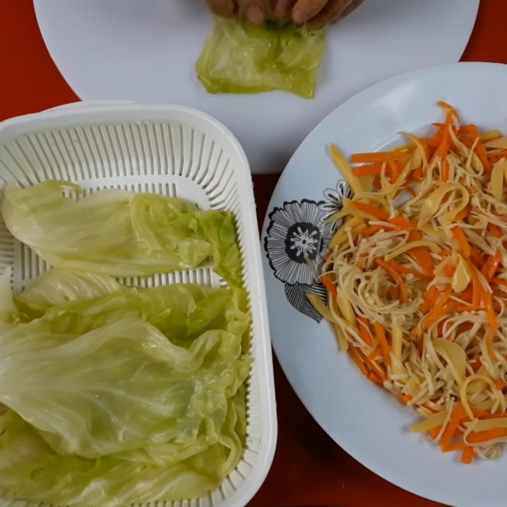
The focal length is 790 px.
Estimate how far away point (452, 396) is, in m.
0.44
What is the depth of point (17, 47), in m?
0.49
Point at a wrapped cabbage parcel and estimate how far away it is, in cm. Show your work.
Location: (261, 58)
Edges: (198, 61), (322, 57)
Span in the image = sqrt((322 - 198)**2 + (61 - 57)**2) = 124 px
True span ~ 7.6 cm
Depth = focal length * true span / span in the image = 790 * 7.6 / 124 = 48.4 cm
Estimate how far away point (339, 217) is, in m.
0.45
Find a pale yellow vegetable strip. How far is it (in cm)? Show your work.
Location: (411, 246)
Edges: (384, 256), (437, 244)
Span in the image = sqrt((437 - 384)**2 + (256 - 244)**2) = 54 px
True span ~ 3.1 cm
Depth = focal length * true span / span in the image = 790 * 3.1 / 54 = 45.4 cm
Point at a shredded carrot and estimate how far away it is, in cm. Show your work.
Location: (489, 309)
Edges: (481, 285), (495, 330)
Span in the image = sqrt((495 - 481)**2 + (330 - 285)**2) = 47 px
True span ~ 2.6 cm
Depth = focal length * true span / span in the image = 790 * 2.6 / 47 = 43.7 cm
